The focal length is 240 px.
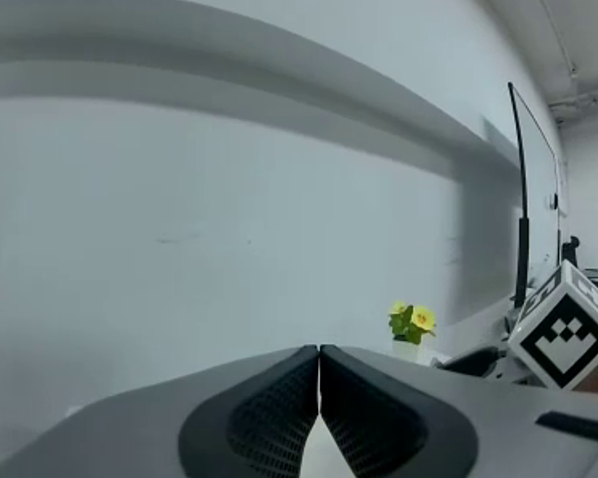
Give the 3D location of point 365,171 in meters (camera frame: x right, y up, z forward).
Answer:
(0.211, 0.214, 0.727)

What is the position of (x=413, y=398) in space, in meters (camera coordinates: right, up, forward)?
(0.034, -0.049, 0.063)

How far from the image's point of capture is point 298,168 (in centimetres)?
61.8

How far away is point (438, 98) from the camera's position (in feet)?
2.264

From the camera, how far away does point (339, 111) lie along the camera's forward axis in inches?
26.64

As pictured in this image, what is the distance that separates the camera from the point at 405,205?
820 mm

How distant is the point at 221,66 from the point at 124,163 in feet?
1.081

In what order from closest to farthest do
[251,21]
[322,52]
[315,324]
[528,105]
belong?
[251,21] → [322,52] → [315,324] → [528,105]

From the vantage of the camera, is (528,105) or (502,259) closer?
(502,259)

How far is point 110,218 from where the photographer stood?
16.74 inches

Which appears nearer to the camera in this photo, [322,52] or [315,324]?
[322,52]

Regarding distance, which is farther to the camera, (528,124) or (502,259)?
(502,259)

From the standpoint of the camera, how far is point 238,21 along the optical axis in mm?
391

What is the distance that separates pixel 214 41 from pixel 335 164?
1.478 feet

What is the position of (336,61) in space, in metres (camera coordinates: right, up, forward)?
(0.092, 0.450, 0.519)

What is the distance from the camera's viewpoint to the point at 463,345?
1095 mm

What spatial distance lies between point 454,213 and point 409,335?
0.749 meters

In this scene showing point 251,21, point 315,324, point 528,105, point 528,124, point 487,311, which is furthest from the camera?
point 528,105

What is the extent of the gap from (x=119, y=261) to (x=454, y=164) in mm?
1306

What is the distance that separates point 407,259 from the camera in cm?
82.9

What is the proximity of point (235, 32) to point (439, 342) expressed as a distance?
52.47 inches

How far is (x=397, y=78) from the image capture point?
1.925 feet

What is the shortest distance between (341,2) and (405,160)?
57.1 cm
